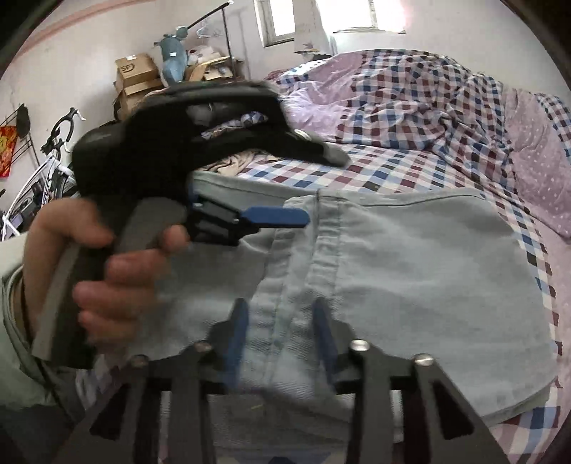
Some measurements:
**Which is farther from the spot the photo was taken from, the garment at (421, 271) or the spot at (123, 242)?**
the garment at (421, 271)

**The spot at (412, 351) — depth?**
108 mm

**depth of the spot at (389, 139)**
454 mm

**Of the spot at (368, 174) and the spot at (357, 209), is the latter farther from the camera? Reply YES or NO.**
NO

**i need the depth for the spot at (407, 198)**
216 mm

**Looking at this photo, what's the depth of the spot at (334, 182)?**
333 mm

